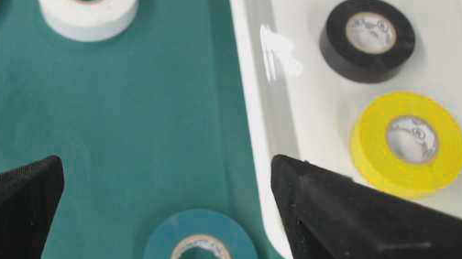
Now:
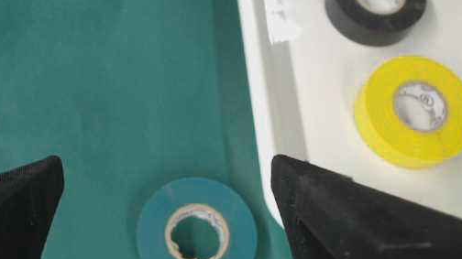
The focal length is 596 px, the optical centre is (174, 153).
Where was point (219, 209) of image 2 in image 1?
[221, 239]
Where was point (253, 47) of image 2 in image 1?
[251, 85]
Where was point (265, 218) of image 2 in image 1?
[265, 247]
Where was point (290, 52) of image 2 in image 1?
[287, 89]
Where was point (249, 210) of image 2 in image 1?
[250, 239]
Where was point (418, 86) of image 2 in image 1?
[410, 120]
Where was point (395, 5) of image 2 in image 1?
[386, 44]
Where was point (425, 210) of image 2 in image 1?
on the gripper
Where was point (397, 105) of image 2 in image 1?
[390, 139]
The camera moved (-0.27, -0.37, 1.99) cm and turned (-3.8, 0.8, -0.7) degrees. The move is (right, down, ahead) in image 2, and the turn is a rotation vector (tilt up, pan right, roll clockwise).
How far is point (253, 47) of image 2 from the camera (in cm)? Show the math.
Same point in image 1: (251, 85)
Lens distortion: small
Without the rotation = (251, 85) rotated by (3.8, -0.8, 0.7) degrees = (244, 46)
Shift in x = 244 - 253 = -9 px, too small to triangulate
Estimated depth: about 36.5 cm
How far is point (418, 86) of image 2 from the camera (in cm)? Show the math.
Same point in image 1: (410, 120)
Lens distortion: small
Without the rotation = (410, 120) rotated by (3.8, -0.8, 0.7) degrees = (402, 83)
Shift in x = 402 - 418 = -16 px
Pixels from centre = 402 - 174 = 228 px
Depth = (focal length * move right - pixels from centre * move ahead) / shift = (596 * (-0.27) - 228 * 1.99) / (-16) = (-160.92 - 453.72) / (-16) = -614.64 / (-16) = 38.4 cm
